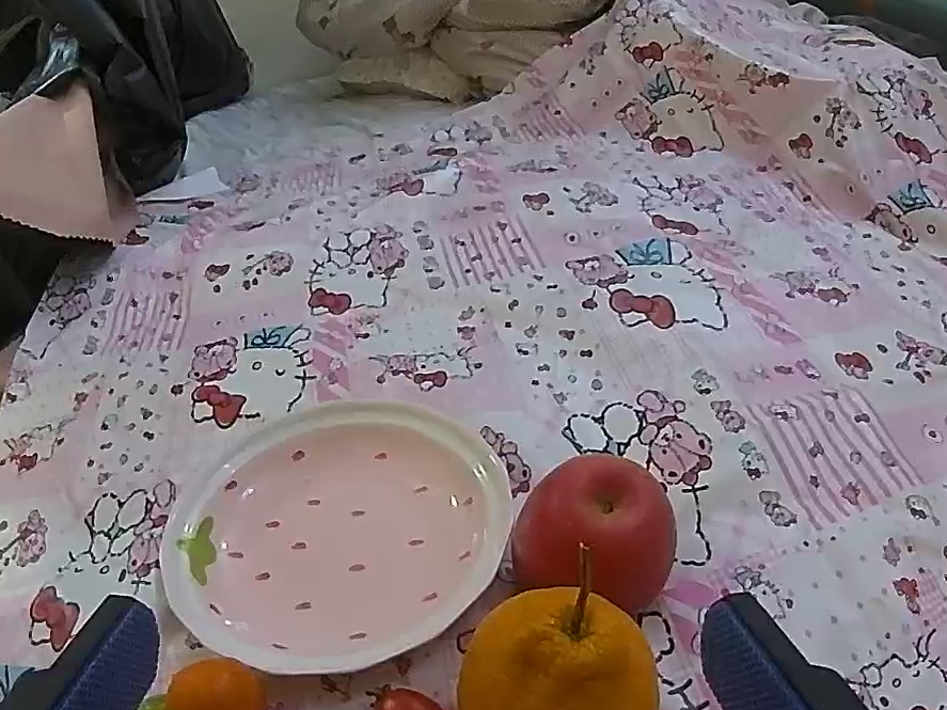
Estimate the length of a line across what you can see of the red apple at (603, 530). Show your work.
Physical size: about 7.7 cm
Endpoints: (521, 510), (676, 548)
Size in the image = sqrt((676 - 521)^2 + (548 - 510)^2) = 160 px
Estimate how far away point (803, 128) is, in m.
0.598
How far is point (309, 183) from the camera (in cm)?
83.3
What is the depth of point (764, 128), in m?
0.634
